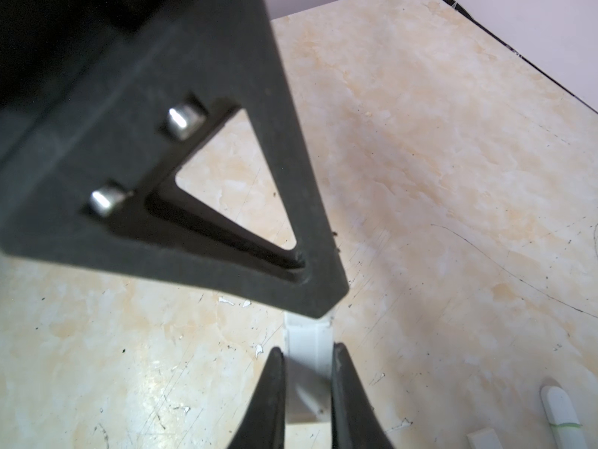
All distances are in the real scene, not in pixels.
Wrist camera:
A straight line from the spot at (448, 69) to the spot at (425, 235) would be 9.9 inches long.
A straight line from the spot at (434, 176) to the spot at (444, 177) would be 0.4 inches long.
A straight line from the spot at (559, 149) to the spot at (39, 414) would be 21.6 inches long.
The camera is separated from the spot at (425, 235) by 9.6 inches.
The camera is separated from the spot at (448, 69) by 13.5 inches.
